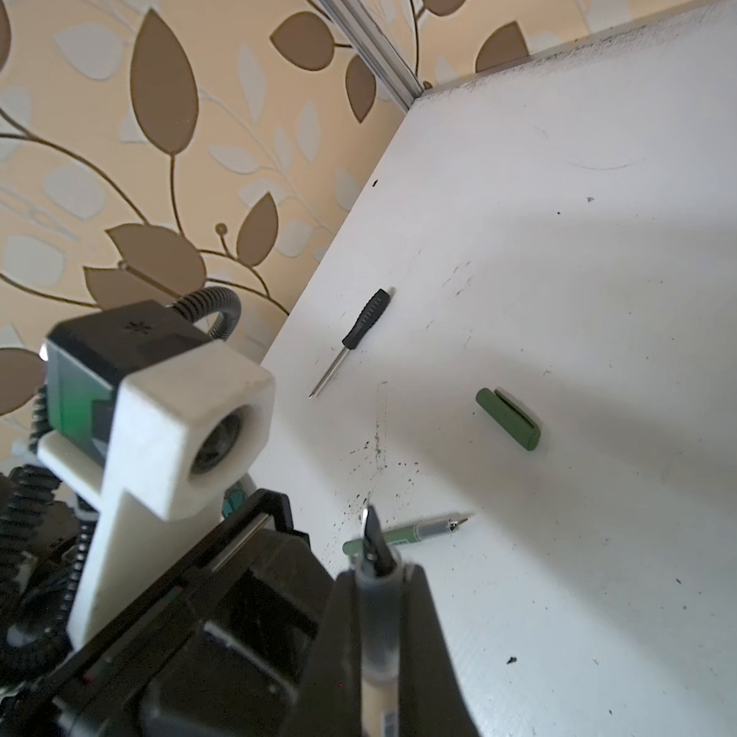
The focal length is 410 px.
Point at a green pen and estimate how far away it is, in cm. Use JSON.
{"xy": [430, 528], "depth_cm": 29.9}
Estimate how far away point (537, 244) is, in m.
0.349
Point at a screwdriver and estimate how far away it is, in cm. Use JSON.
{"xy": [381, 300], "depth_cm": 46.1}
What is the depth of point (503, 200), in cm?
40.6
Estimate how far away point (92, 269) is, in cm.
56.2
